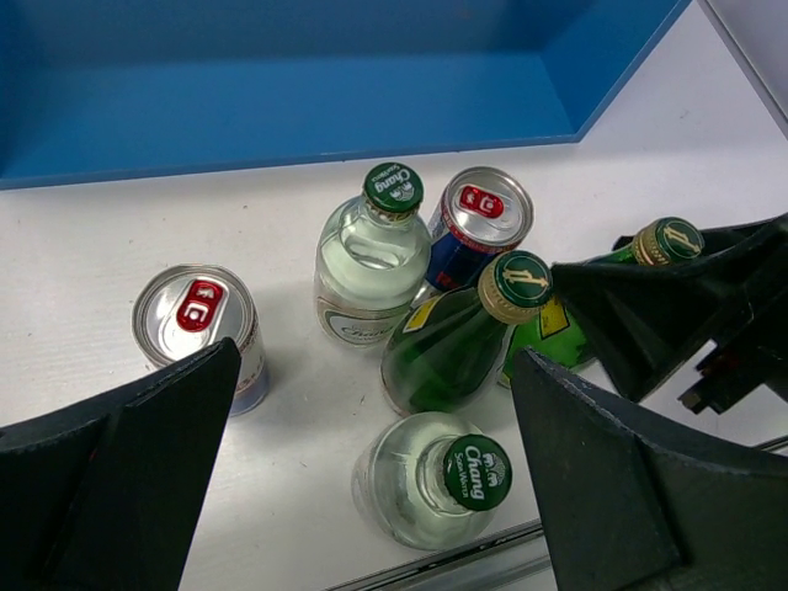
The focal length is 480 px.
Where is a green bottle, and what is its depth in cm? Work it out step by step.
Position in the image: (441, 353)
Edges: (426, 301), (501, 360)
Apparent span = √((501 − 426)² + (360 − 301)²) = 95 px
Real span ≈ 5.0 cm
Depth = focal length × real span / apparent span = 480 × 5.0 / 95 = 25.3 cm
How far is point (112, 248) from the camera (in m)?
0.352
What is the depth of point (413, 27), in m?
0.484
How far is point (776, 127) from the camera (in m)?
0.548
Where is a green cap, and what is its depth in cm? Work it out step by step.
Position in the image: (477, 467)
Edges: (477, 435), (477, 510)
Apparent span = 510 − 435 = 75 px
Real span ≈ 2.6 cm
Depth = focal length × real span / apparent span = 480 × 2.6 / 75 = 16.6 cm
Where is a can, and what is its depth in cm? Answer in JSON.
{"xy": [192, 307], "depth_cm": 21.4}
